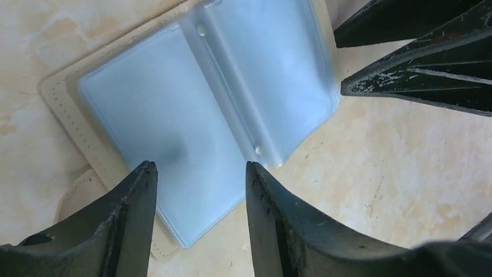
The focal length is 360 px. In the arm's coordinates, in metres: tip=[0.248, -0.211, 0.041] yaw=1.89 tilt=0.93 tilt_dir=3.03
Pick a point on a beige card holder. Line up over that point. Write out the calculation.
Beige card holder: pixel (109, 169)
Where the gripper would land: (169, 161)
Error right in the picture ≈ -0.028 m
Error up in the picture ≈ -0.003 m
Picture right, in the arm's axes = (cos(yaw), sin(yaw)) = (cos(1.89), sin(1.89)) = (-0.314, 0.949)
Picture up, in the arm's axes = (-sin(yaw), cos(yaw)) = (-0.949, -0.314)
Move = error right * picture right + error up * picture up = -0.028 * (-0.314, 0.949) + (-0.003) * (-0.949, -0.314) = (0.012, -0.026) m
Target = tip + move = (0.248, -0.211) + (0.012, -0.026) = (0.260, -0.237) m
Distance to move = sqrt(0.012^2 + (-0.026)^2) = 0.029 m
Already lined up (within 0.02 m)? 0.029 >= 0.02, so no
